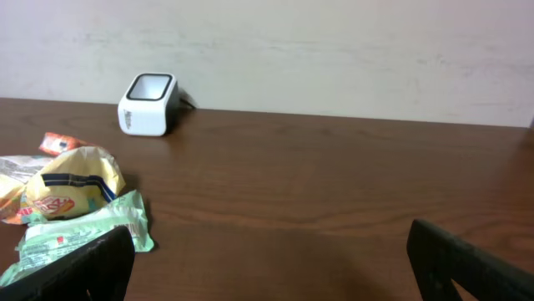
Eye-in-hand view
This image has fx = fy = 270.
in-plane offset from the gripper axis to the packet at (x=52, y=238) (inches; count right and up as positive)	-8.0, -4.4
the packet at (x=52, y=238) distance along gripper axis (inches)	4.9
